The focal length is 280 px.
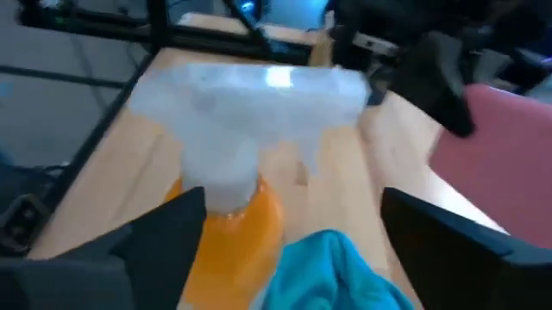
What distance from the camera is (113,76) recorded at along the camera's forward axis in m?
0.51

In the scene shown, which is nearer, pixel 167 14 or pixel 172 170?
pixel 172 170

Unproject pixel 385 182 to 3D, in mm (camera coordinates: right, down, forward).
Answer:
(167, 40, 423)

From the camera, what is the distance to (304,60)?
616 millimetres

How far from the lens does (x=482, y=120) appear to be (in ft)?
0.60

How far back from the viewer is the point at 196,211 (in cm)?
9.4

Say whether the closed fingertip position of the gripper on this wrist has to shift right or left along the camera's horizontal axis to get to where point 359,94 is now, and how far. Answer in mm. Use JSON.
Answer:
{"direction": "right", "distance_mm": 21}

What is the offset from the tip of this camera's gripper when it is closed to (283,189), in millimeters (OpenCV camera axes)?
(0, 27, 276)

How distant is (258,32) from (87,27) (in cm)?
35.9

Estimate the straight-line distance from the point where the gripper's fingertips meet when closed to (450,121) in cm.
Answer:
15.9

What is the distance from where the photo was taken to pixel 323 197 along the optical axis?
38.6cm

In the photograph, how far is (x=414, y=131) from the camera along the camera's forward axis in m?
0.52

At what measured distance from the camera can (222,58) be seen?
594 mm

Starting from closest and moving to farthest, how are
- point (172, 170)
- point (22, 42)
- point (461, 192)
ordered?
1. point (461, 192)
2. point (172, 170)
3. point (22, 42)

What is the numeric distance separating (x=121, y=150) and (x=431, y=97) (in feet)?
1.25

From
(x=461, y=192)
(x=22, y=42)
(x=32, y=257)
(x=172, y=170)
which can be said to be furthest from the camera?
(x=22, y=42)

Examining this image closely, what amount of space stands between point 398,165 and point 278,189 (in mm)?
209

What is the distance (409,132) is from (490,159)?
0.36m

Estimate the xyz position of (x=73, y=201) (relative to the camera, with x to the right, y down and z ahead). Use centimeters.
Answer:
(-23.9, 5.5, 32.8)

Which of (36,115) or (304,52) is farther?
(304,52)

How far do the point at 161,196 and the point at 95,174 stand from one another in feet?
0.31

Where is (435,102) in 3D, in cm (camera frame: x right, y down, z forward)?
(12.3, -4.1, 21.5)

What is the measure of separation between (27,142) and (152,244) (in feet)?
1.43

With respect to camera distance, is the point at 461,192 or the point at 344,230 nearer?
the point at 461,192

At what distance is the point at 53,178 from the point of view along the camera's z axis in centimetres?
34.3

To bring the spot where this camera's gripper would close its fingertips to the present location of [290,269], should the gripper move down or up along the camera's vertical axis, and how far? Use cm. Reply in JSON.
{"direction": "down", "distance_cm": 10.1}

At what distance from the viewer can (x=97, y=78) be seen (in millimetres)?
494
